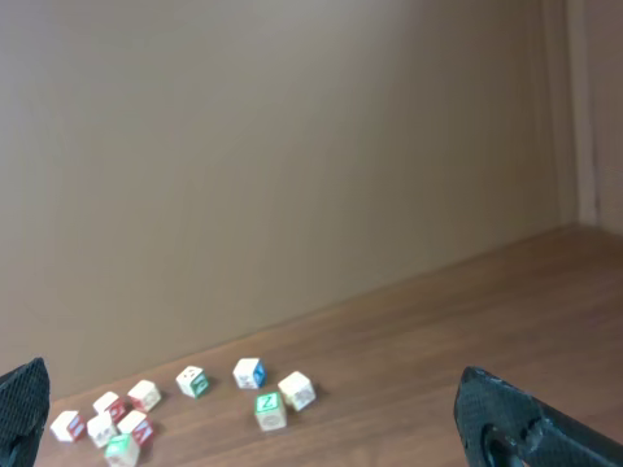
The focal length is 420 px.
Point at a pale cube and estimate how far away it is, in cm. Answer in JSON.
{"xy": [296, 387], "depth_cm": 52.4}
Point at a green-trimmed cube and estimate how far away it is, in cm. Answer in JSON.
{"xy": [270, 407], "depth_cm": 50.5}
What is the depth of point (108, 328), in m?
0.703
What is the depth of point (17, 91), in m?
0.574
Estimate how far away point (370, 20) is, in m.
0.585
